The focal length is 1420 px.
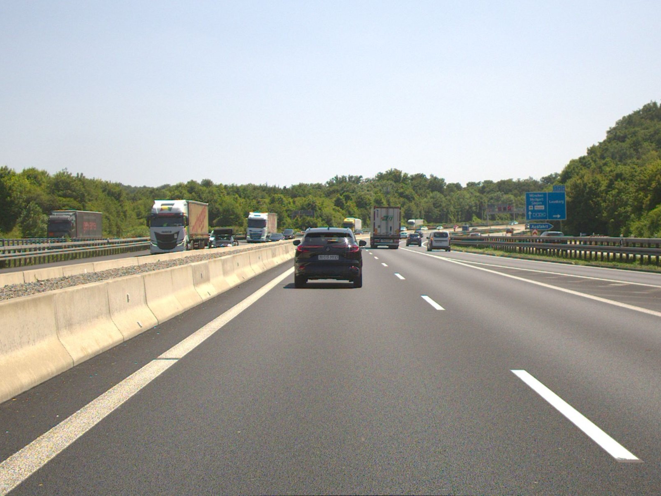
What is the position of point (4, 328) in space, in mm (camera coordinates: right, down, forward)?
(-2923, 716, 12738)

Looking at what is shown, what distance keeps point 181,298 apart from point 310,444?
600 inches

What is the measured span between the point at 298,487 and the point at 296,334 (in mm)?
11656

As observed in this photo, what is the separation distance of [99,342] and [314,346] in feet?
9.48

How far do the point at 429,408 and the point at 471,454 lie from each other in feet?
8.26

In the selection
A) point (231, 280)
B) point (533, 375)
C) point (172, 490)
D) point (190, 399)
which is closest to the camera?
point (172, 490)

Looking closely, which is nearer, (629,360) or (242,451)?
(242,451)

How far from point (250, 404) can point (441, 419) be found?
1801 millimetres

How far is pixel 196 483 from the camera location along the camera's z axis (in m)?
8.34

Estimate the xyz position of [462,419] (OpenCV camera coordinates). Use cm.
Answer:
(105, 136, 1128)

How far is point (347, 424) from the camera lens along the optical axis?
36.2ft

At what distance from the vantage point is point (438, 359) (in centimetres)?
1629

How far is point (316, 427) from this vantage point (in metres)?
10.9

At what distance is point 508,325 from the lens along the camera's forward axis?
22.1 metres

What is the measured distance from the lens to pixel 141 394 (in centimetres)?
1294

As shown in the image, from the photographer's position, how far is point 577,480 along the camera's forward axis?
27.9 ft

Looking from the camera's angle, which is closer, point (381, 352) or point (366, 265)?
point (381, 352)

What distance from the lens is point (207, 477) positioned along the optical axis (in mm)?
8608

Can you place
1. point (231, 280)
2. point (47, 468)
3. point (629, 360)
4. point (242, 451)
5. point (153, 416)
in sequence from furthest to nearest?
1. point (231, 280)
2. point (629, 360)
3. point (153, 416)
4. point (242, 451)
5. point (47, 468)

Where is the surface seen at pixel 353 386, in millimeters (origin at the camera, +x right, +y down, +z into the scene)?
(217, 1312, 13524)

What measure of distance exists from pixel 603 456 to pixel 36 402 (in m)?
5.17

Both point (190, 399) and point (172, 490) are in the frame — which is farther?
point (190, 399)

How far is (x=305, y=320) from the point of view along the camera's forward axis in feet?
76.0
